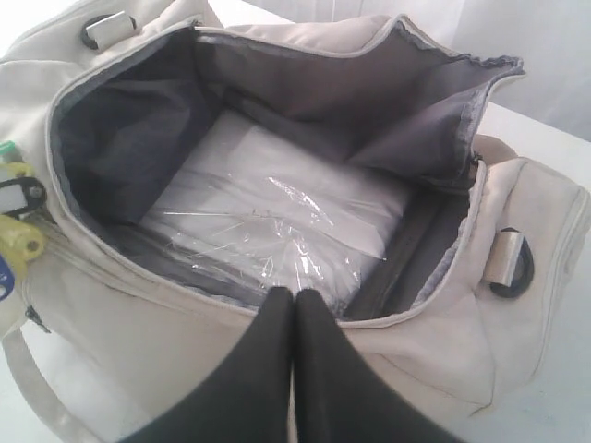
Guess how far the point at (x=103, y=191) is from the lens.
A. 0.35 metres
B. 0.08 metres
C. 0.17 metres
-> A.
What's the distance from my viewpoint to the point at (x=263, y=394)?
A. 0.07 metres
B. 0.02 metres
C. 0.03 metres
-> A.
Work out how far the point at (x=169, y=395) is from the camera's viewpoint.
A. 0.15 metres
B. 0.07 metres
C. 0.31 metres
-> C.
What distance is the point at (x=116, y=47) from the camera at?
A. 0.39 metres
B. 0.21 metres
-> A.
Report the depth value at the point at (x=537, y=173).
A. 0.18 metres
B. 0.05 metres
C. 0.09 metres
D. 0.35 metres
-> D.
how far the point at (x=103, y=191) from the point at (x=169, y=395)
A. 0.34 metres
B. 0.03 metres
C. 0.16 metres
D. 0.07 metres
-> C.
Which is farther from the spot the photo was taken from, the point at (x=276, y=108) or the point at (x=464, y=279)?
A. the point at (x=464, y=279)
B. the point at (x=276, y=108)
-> B.
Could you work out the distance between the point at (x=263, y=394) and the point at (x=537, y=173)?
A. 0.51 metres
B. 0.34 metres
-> B.
